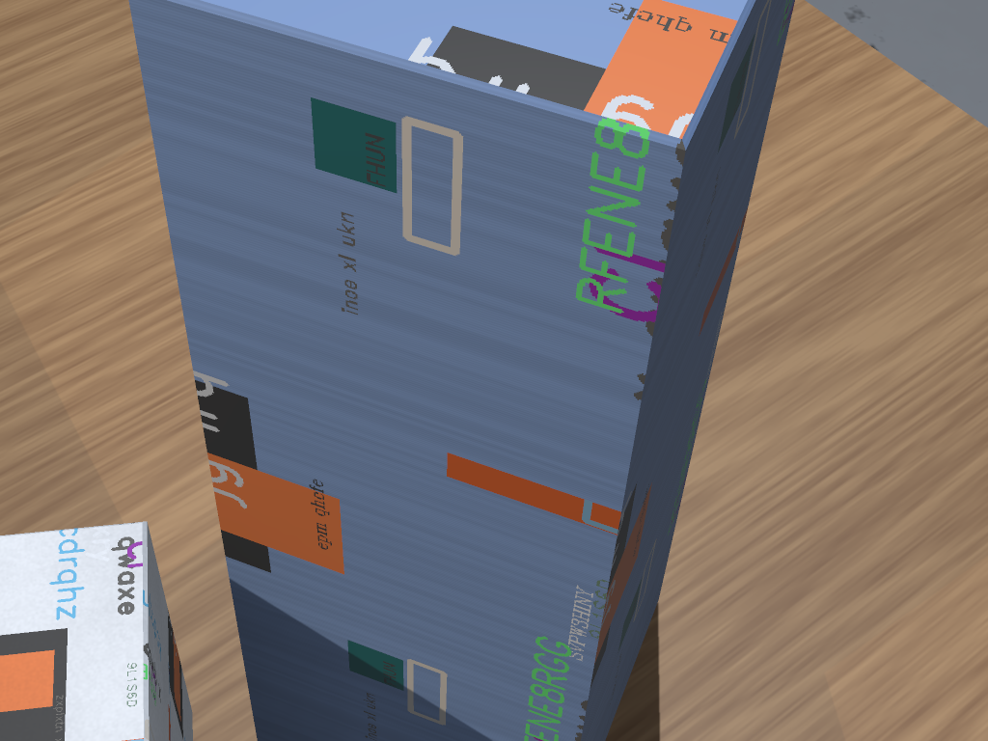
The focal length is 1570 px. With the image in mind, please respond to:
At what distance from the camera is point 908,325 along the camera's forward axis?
445 millimetres

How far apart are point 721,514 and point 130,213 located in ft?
0.635

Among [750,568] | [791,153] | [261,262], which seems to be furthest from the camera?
[791,153]

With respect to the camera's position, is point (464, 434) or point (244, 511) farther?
point (244, 511)

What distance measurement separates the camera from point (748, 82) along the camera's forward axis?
219 millimetres

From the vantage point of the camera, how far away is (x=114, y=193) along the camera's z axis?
1.529 feet

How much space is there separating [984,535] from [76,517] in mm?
229

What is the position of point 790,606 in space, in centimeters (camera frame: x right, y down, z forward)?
(7.3, 5.8, 38.5)

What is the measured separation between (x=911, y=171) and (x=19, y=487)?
0.279 meters

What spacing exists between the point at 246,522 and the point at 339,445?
3.9 cm

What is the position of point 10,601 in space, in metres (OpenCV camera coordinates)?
(-0.088, 0.042, 0.287)

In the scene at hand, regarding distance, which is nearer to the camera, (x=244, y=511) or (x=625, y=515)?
(x=625, y=515)

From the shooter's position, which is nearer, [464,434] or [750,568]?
[464,434]

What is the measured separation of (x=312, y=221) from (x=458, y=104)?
1.38 inches

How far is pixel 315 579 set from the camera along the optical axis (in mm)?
289

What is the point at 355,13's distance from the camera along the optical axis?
192 mm

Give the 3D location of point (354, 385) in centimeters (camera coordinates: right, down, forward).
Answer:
(-2.1, 0.2, 23.9)

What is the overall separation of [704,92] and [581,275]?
3.0 centimetres

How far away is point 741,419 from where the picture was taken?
42.1cm

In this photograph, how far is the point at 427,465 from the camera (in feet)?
0.811

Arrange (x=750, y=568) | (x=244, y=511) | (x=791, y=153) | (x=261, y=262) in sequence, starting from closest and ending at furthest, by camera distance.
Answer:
(x=261, y=262)
(x=244, y=511)
(x=750, y=568)
(x=791, y=153)

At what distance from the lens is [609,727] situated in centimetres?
35.9

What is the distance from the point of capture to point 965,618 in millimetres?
384
